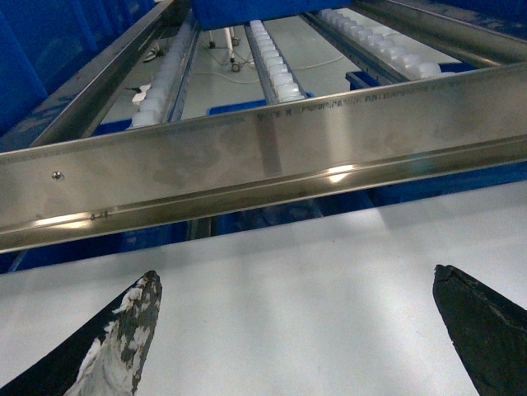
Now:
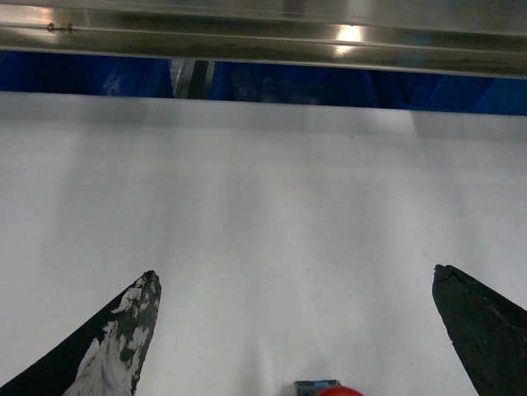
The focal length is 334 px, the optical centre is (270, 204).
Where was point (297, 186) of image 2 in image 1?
[296, 293]
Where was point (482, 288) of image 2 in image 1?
on the gripper
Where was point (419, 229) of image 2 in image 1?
[408, 310]
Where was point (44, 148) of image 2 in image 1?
[86, 304]
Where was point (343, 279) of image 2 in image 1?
[351, 370]
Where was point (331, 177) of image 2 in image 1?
[323, 280]
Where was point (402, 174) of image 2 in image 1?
[382, 264]
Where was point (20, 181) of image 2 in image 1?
hidden
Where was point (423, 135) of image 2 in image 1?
[392, 226]
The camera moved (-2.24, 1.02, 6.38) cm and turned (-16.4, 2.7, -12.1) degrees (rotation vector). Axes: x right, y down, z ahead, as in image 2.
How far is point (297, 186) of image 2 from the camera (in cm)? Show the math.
Match in image 1: (296, 293)
Lens distortion: small
Corrected for the turn = (296, 293) rotated by (16.4, -2.7, 12.1) degrees = (271, 198)
Parallax in x = 271 - 297 = -26 px
Pixels from centre = 271 - 270 = 1 px
Depth = (focal length * move right - pixels from centre * move ahead) / parallax = (334 * (-2.24) - 1 * 6.38) / (-26) = (-748.16 - 6.38) / (-26) = -754.54 / (-26) = 29.0 cm
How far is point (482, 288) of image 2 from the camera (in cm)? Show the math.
Match in image 1: it moves with the camera, so can't triangulate
Estimated depth ~ 8.5 cm
